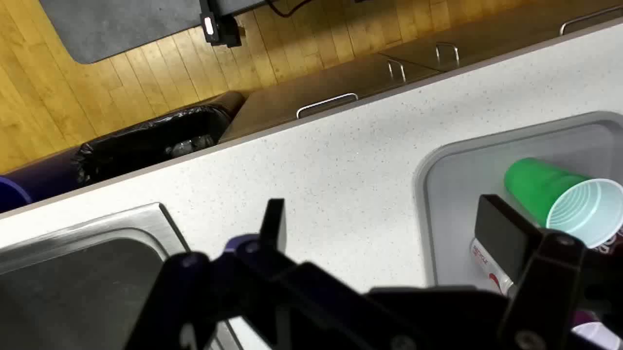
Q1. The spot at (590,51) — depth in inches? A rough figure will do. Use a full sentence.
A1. The z-distance from the camera to the spot at (590,51) is 18 in.

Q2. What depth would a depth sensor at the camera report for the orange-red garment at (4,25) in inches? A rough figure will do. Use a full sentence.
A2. I can't spot any orange-red garment.

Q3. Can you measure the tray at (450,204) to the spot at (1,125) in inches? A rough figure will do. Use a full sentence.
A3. The distance separating the tray at (450,204) and the spot at (1,125) is roughly 62 in.

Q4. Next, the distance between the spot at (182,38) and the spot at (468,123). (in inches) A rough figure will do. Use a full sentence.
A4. The spot at (468,123) lies at a distance from the spot at (182,38) of about 43 in.

